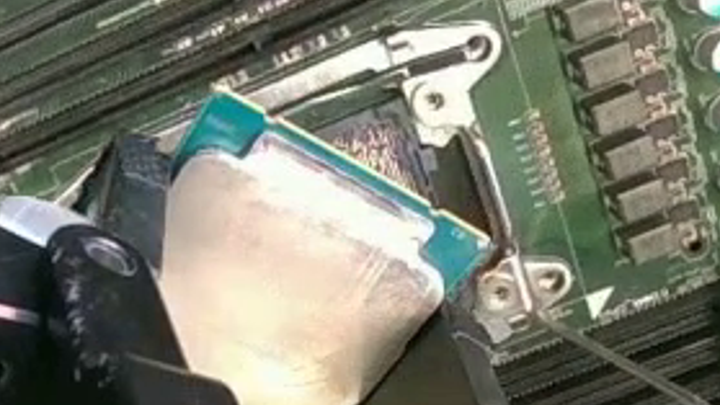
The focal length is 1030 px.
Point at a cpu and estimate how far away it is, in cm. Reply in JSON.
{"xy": [300, 274], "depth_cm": 14.2}
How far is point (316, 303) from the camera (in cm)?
14.4
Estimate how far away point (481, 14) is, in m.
0.20
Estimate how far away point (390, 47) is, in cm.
20.2
